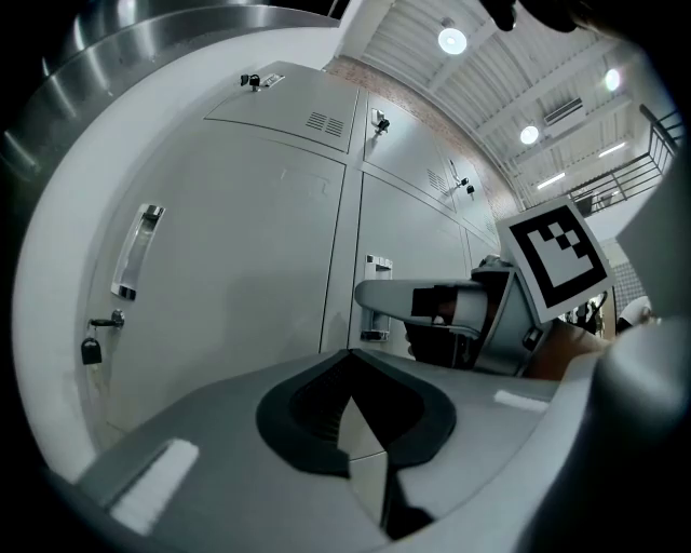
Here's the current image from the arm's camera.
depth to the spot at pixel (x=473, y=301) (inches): 3.5
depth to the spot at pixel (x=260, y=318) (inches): 5.6
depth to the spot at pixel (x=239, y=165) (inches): 6.4
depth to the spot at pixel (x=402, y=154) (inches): 12.0
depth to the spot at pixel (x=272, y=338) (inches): 5.7
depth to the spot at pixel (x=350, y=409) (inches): 6.1
